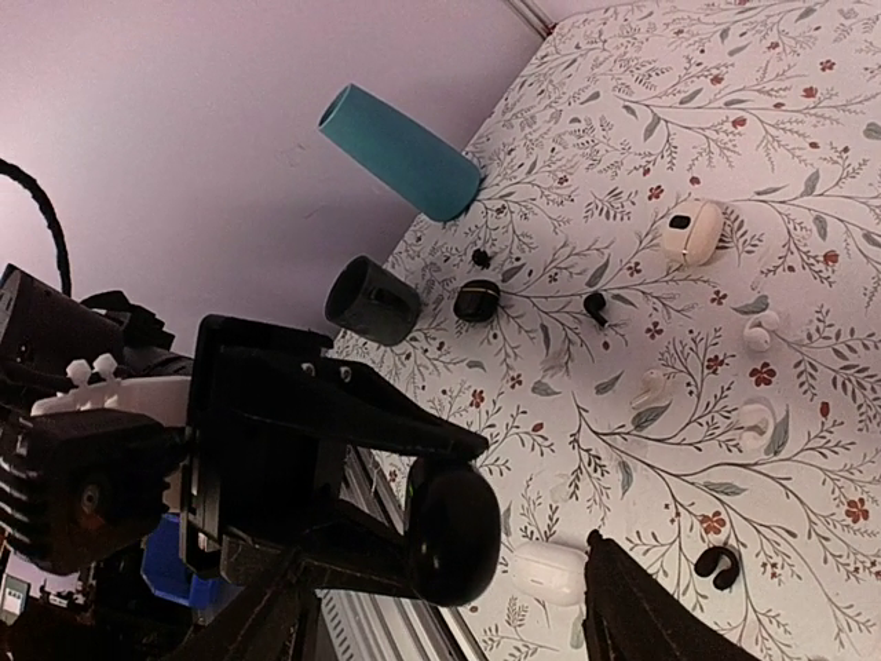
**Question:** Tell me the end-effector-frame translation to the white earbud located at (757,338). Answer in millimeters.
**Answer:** The TCP reaches the white earbud located at (757,338) after a tool-frame translation of 195 millimeters to the right, 24 millimeters down and 158 millimeters forward.

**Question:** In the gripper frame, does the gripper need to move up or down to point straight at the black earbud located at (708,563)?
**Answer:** In the gripper's frame, pointing straight at the black earbud located at (708,563) requires the gripper to move down.

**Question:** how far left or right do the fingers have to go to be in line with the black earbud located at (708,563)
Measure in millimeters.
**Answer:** Roughly 148 millimeters to the right.

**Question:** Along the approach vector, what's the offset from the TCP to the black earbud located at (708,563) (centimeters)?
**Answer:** Around 7.2 centimeters forward.

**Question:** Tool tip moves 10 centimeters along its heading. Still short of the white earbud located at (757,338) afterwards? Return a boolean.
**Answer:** True

